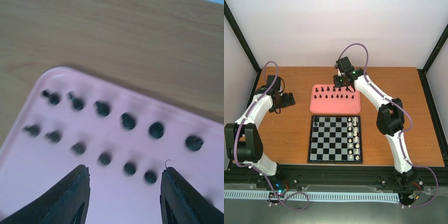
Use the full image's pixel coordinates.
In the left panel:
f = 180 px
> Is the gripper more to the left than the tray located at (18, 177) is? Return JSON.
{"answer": false}
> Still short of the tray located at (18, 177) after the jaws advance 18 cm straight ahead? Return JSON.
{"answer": false}
